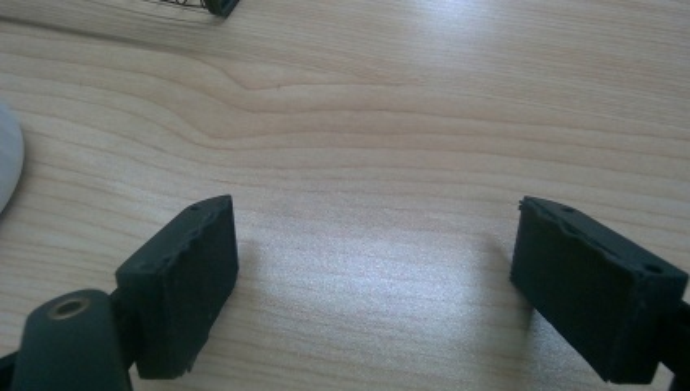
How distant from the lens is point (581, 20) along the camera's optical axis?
0.158 m

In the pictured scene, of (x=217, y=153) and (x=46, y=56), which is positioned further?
(x=46, y=56)

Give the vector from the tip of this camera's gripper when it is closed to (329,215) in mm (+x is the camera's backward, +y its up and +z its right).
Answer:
(0, 0, -14)

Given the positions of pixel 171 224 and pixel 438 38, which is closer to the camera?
pixel 171 224

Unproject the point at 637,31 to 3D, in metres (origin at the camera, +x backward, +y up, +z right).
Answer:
(-0.154, 0.071, 0.128)

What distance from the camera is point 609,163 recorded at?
0.122 m

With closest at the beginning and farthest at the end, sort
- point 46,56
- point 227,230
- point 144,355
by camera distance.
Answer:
point 144,355 < point 227,230 < point 46,56

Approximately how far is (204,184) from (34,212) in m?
0.054

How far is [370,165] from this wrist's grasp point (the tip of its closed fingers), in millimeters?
19

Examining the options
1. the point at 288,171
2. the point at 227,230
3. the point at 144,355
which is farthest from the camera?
the point at 288,171

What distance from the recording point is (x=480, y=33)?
6.05 inches

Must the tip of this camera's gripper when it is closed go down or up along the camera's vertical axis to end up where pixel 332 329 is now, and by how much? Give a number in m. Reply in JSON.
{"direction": "down", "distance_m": 0.030}

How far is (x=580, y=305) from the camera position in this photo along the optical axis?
2.62 inches

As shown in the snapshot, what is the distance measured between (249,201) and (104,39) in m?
0.108

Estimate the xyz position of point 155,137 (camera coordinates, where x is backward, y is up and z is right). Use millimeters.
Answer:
(-127, 21, -68)

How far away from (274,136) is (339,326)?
0.069 m

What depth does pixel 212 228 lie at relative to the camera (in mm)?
77

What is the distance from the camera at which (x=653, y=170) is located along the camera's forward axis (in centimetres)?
12.1

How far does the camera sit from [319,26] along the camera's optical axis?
15.6cm

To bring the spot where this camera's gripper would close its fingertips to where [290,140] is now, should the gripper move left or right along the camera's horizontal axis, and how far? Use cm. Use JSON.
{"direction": "left", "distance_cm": 2.8}

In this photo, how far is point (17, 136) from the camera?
12.0cm

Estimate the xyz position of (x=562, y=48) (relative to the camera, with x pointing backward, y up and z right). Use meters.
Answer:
(-0.149, 0.062, 0.092)

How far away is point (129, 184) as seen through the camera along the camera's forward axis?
0.118 metres

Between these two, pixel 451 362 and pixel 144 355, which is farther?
pixel 451 362

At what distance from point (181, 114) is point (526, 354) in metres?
0.137

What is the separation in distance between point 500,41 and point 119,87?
0.158m

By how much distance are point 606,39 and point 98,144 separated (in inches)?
8.21
